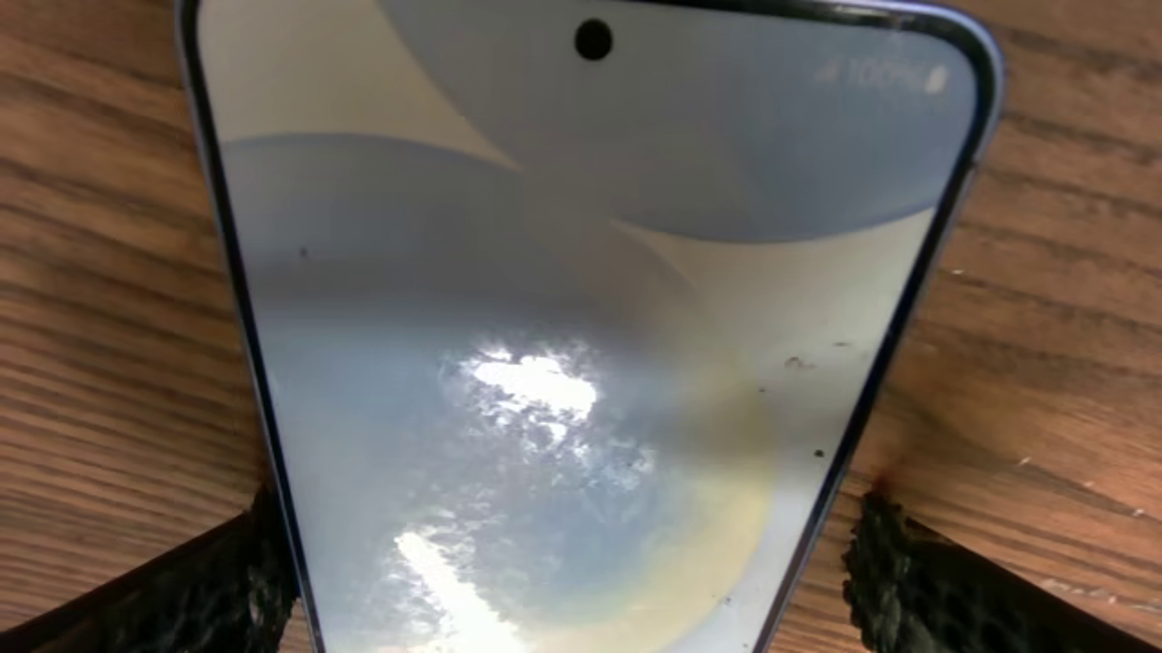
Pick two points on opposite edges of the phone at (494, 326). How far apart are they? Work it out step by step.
Physical span: about 8.3 cm
Opposite edges: (244, 326), (903, 326)
Span in pixels = 903 - 244 = 659 px
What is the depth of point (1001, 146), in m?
0.064
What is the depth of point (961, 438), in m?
0.085
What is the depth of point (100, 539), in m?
0.099
